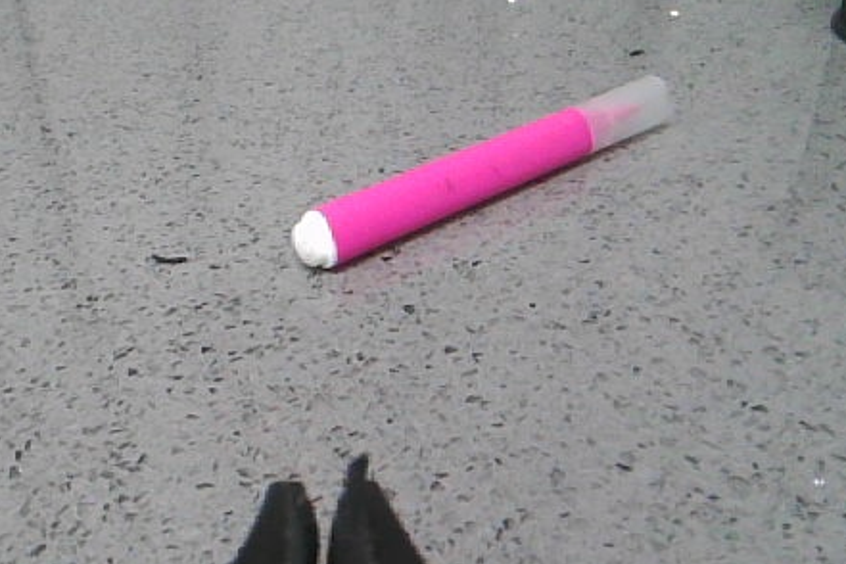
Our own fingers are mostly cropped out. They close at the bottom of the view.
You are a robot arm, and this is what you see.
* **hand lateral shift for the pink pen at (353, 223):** 10 millimeters to the right
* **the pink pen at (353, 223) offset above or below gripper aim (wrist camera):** 3 millimeters up
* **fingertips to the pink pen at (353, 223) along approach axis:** 127 millimeters
